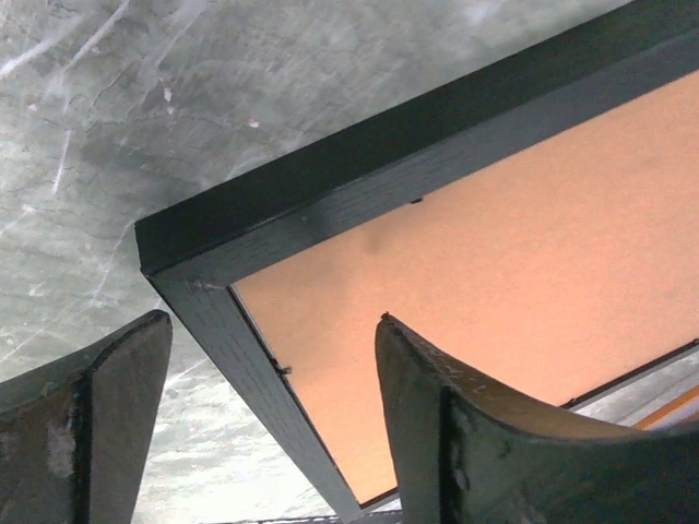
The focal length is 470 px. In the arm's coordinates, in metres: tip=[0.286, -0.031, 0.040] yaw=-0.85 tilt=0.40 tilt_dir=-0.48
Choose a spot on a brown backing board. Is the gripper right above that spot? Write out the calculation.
Brown backing board: pixel (566, 264)
Going straight down, the gripper lands at: (253, 283)
Error right in the image ≈ 0.159 m
Error up in the image ≈ -0.041 m, after correcting for the viewing angle (in raw pixels, the point is above the landing spot)
Image right, in the arm's axes = (cos(yaw), sin(yaw)) = (cos(-0.85), sin(-0.85)) = (0.660, -0.751)
Image up, in the arm's axes = (-sin(yaw), cos(yaw)) = (0.751, 0.660)
Move = error right × image right + error up × image up = 0.159 × (0.660, -0.751) + (-0.041) × (0.751, 0.660) = (0.074, -0.146) m
Target = tip + move = (0.286, -0.031) + (0.074, -0.146) = (0.360, -0.177) m
Length of the move = √(0.074² + (-0.146)²) = 0.164 m
Lined up (within 0.02 m)? 0.164 ≥ 0.02, so no
